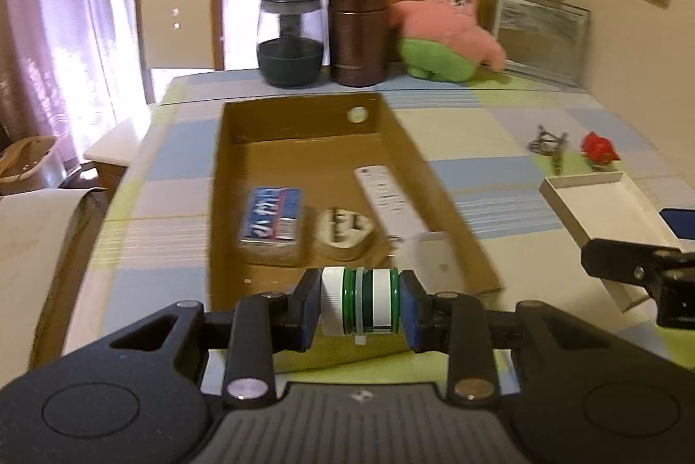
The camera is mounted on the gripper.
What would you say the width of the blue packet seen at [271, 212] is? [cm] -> 5.5
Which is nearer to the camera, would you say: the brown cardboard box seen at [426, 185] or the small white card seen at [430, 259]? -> small white card
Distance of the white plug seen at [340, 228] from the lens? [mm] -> 370
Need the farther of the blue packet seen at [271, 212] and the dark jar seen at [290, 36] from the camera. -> dark jar
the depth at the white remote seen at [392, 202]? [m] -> 0.412
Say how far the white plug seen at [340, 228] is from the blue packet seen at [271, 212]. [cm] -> 6.8
